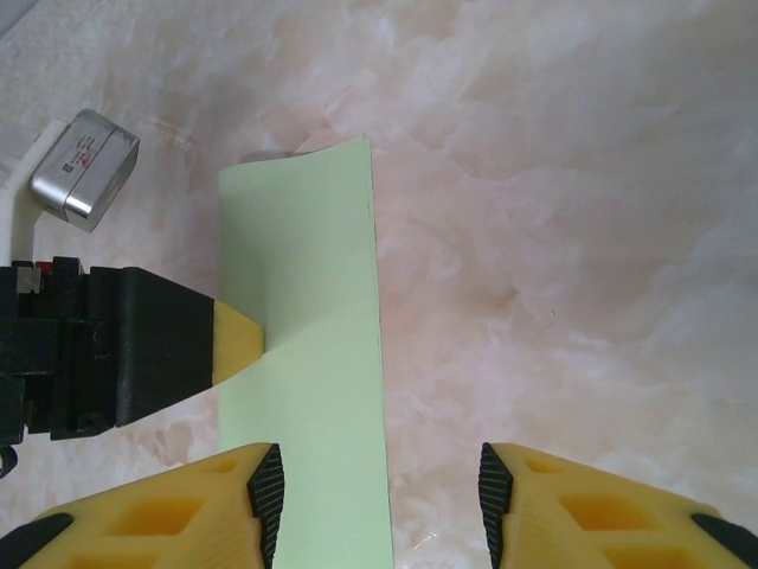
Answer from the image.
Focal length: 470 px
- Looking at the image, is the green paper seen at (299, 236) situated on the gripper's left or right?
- Left.
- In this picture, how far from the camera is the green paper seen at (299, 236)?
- 23.8cm.
